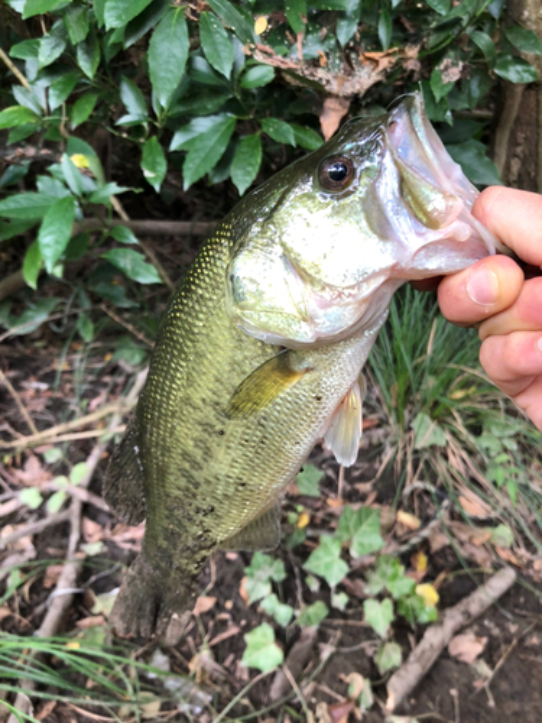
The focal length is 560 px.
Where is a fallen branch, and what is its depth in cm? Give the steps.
Position in the image: (445, 635)
Edge pixels: (386, 709), (510, 567)
Size in pixels = sqrt((510 - 386)^2 + (709 - 567)^2) = 189 px
Physical size: about 19.4 cm
Depth = focal length * physical size / size in pixels = 560 * 19.4 / 189 = 57.5 cm
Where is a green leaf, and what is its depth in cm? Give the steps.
Position in the image: (168, 55)
Edge pixels: (162, 106), (174, 7)
Size in pixels = sqrt((174 - 162)^2 + (106 - 7)^2) = 100 px
Physical size: about 8.4 cm
Depth = focal length * physical size / size in pixels = 560 * 8.4 / 100 = 47.0 cm
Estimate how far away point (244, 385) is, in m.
0.372
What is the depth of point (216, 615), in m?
0.622
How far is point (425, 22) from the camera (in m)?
0.548
